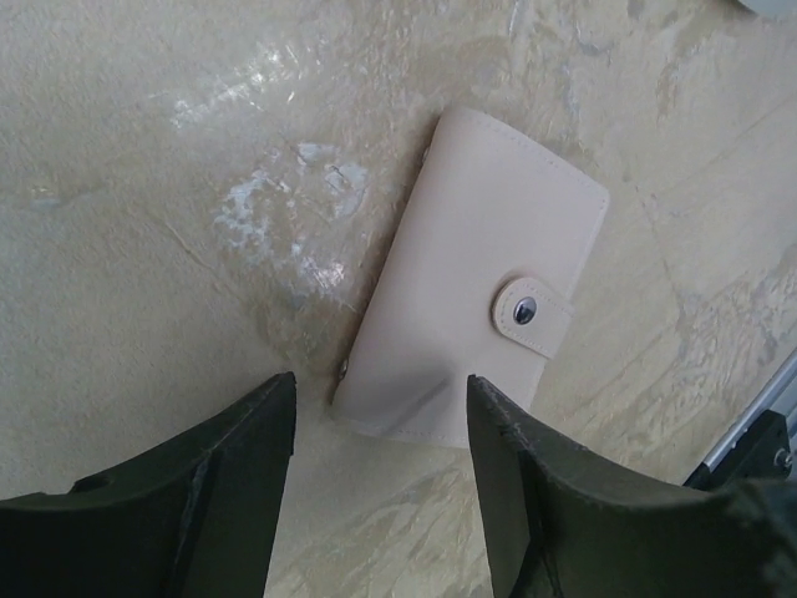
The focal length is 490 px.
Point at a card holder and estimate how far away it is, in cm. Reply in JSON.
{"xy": [502, 221], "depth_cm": 15.5}
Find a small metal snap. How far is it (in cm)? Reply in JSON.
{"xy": [524, 314], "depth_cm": 16.5}
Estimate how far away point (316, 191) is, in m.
0.141
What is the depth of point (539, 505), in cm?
7.1
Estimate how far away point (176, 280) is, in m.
0.129
